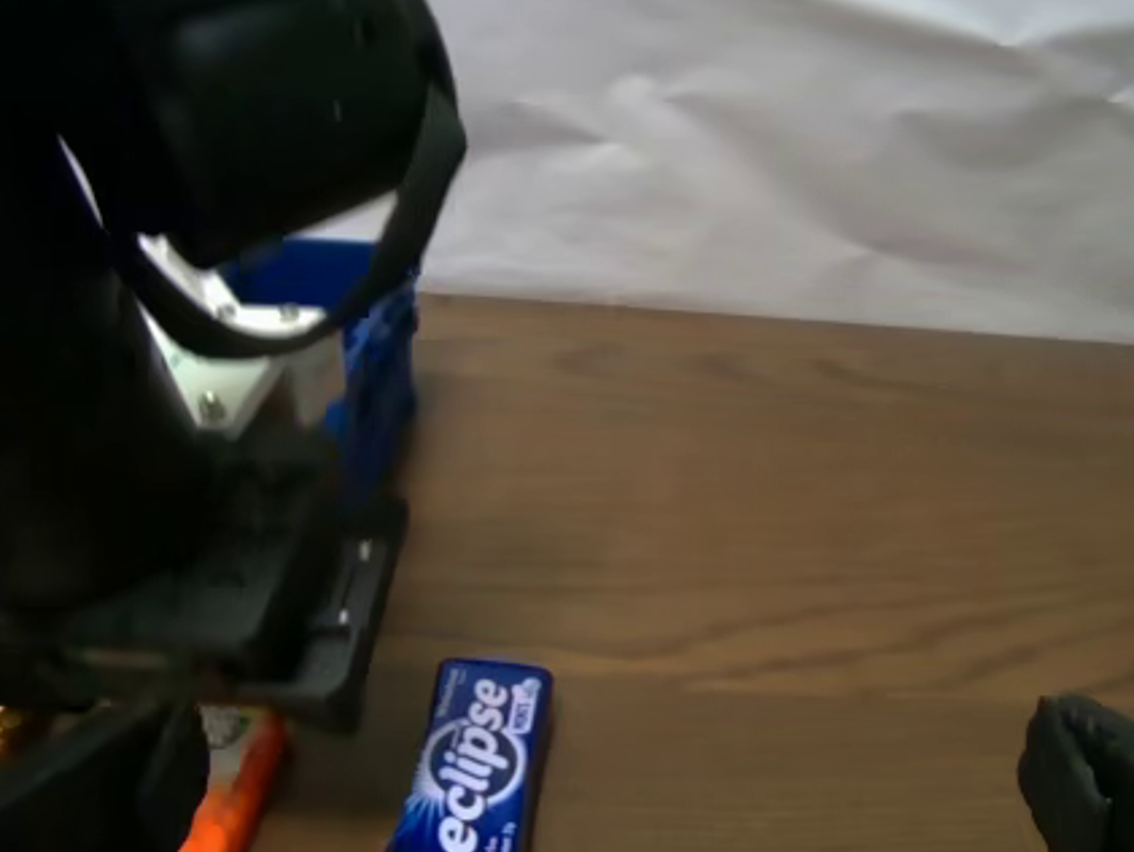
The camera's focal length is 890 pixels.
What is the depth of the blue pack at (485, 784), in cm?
25.2
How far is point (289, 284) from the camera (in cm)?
46.6
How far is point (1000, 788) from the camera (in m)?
0.294
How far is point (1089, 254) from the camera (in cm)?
59.8
